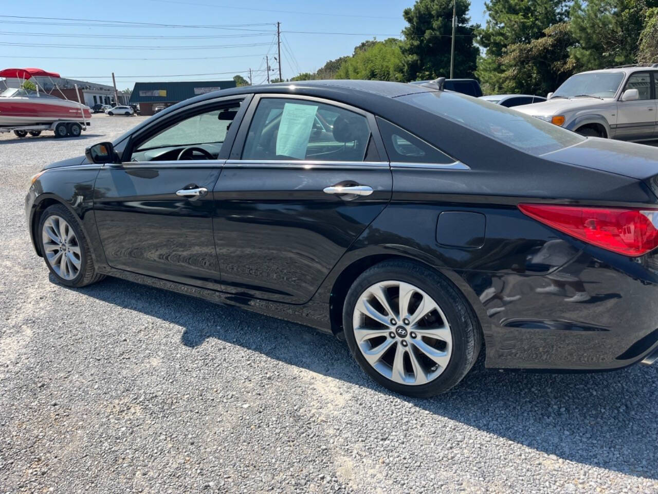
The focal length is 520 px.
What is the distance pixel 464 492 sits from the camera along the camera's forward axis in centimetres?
211

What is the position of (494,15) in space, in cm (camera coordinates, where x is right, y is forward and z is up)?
(1065, 3378, 1492)

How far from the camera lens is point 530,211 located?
7.36 feet

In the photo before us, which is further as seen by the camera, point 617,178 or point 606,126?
point 606,126

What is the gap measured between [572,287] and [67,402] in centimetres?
259

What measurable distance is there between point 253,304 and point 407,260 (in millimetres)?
1126

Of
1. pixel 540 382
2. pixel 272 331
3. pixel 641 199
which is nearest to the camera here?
pixel 641 199

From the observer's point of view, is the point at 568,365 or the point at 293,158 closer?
the point at 568,365

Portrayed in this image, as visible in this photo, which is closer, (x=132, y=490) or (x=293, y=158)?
(x=132, y=490)

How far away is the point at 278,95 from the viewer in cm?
319

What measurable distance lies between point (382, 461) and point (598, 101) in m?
8.70

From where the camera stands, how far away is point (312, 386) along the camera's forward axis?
290 centimetres

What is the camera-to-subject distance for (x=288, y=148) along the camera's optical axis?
10.0 feet

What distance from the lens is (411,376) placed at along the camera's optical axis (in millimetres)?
2703

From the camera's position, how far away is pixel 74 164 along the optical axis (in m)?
4.16

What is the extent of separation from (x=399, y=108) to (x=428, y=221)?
2.22 feet

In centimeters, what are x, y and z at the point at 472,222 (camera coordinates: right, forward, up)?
(64, 235, 11)

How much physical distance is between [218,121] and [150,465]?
2.27m

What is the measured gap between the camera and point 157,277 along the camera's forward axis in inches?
146

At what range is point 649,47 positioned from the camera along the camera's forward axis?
64.5ft

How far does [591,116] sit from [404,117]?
7.40 m

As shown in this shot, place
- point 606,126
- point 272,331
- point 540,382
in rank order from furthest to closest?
point 606,126 → point 272,331 → point 540,382

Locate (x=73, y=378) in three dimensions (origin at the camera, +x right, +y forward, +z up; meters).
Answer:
(-1.49, 3.05, -0.76)
